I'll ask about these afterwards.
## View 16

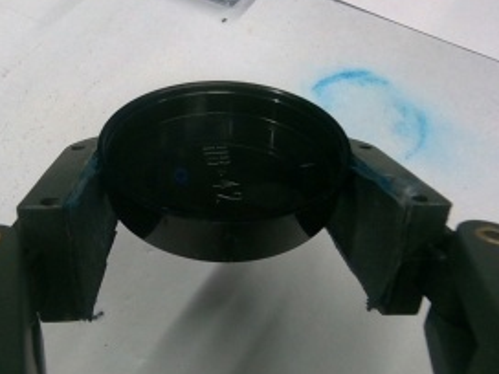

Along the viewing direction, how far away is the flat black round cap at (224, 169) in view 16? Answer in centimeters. 9.6
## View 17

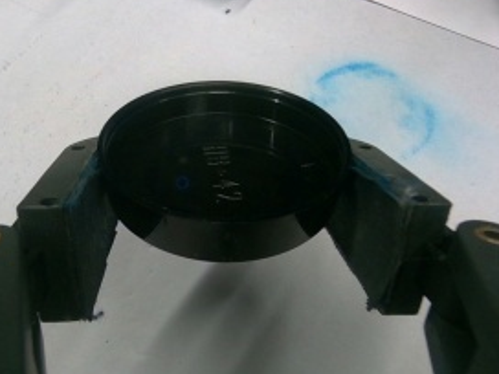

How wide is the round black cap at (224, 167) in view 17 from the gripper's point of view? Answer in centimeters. 4.9
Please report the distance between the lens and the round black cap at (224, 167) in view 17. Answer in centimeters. 9.7
